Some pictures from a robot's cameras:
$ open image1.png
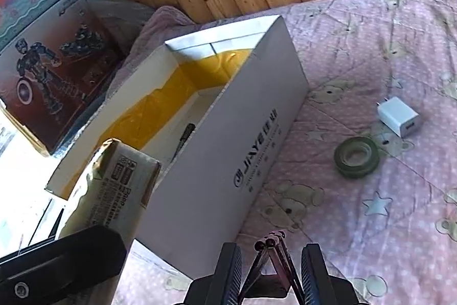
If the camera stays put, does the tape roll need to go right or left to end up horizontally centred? left
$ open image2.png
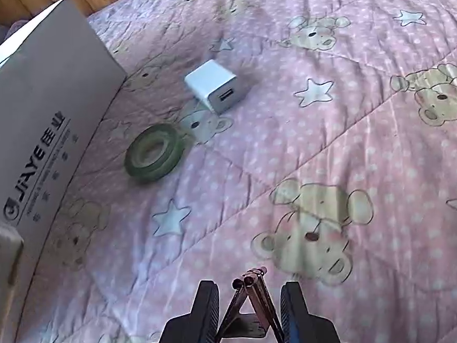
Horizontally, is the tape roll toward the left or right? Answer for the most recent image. left
